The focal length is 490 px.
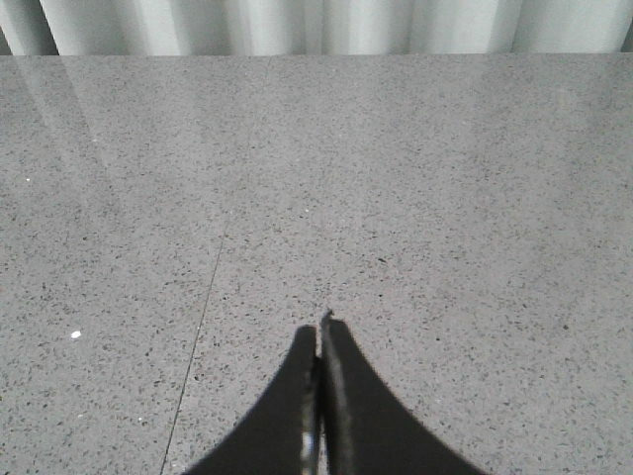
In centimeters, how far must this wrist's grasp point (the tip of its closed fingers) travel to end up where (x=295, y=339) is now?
1.7

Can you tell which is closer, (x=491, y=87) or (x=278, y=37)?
(x=491, y=87)

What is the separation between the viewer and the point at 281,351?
30.5 cm

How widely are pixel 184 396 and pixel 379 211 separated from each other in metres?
0.207

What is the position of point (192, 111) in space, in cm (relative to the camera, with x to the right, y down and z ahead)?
(-13.1, -12.4, 52.8)

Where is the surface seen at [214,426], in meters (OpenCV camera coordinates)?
(-0.055, 0.111, 0.272)

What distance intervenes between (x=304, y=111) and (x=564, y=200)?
26.7 cm

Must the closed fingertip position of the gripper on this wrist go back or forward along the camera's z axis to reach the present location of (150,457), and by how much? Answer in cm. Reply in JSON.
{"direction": "forward", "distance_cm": 14.4}

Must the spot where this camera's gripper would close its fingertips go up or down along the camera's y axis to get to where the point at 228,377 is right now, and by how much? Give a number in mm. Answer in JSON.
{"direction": "down", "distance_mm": 59}

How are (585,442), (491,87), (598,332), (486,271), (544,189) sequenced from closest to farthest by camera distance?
1. (585,442)
2. (598,332)
3. (486,271)
4. (544,189)
5. (491,87)

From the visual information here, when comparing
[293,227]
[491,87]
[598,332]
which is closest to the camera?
[598,332]

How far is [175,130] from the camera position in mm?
500

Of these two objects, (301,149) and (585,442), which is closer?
(585,442)

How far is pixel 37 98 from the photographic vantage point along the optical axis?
554mm

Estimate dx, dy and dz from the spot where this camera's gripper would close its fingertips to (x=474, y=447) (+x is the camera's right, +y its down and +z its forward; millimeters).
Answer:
(82, 86, 144)

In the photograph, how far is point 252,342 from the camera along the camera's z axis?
1.018 feet

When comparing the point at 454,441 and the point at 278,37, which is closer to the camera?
the point at 454,441

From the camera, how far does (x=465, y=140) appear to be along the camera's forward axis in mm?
476

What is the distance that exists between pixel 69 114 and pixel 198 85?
14.1 cm

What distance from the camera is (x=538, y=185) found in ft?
1.384

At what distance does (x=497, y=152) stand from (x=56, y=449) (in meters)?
0.413

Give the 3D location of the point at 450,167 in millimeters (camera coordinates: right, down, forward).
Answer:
(125, -53, 443)

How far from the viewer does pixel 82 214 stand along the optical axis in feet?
1.331

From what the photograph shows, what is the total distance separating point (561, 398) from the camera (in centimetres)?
28.0

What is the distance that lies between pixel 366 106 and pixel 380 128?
0.046 m

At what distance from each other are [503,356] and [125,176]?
1.128ft

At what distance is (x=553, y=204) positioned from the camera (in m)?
0.404
